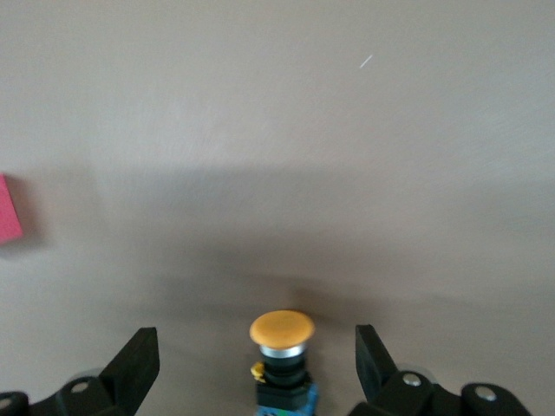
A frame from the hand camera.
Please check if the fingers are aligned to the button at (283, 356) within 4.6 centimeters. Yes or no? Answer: Yes
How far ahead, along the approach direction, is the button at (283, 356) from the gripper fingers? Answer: 26 millimeters
